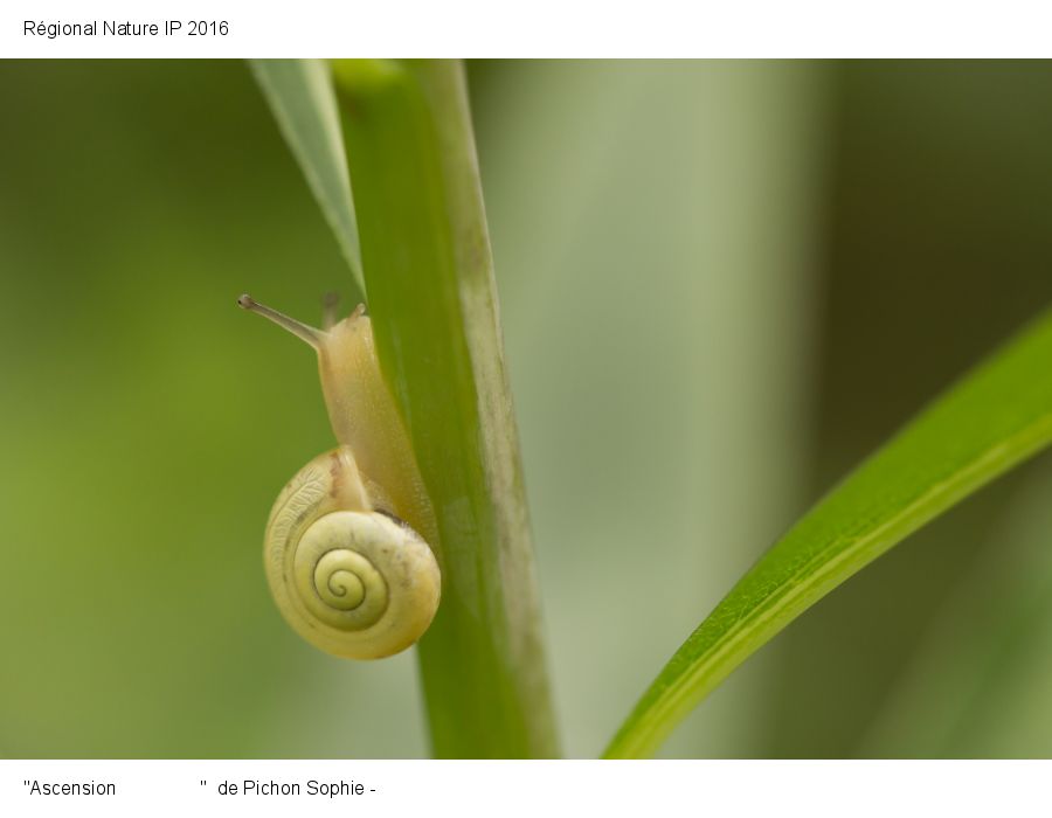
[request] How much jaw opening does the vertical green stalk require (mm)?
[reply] 6 millimeters
